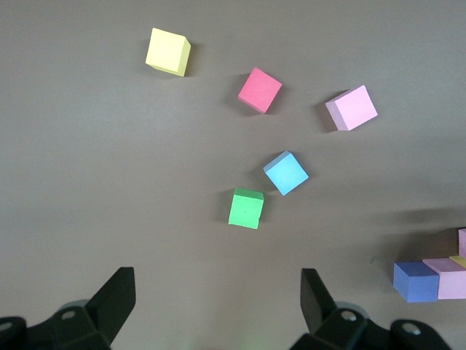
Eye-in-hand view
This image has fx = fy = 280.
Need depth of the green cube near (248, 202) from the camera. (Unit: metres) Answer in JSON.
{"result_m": 0.554}
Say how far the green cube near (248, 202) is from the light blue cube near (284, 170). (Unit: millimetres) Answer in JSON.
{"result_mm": 92}
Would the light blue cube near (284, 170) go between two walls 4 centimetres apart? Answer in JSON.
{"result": false}
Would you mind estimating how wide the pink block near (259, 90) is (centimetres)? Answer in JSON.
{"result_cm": 6.0}
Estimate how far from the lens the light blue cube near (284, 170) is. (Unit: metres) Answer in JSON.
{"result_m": 0.542}
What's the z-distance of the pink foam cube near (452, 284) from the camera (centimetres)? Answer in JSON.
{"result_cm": 57.4}
